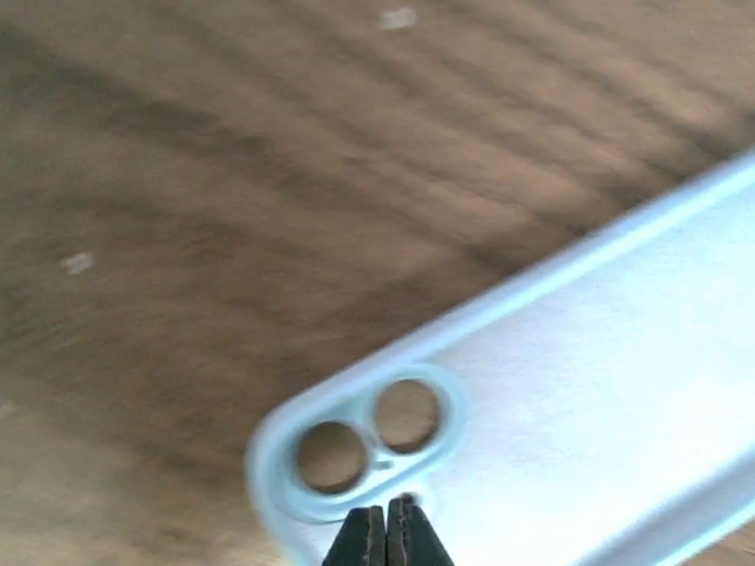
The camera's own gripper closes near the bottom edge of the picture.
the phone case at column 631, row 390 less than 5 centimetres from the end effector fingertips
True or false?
False

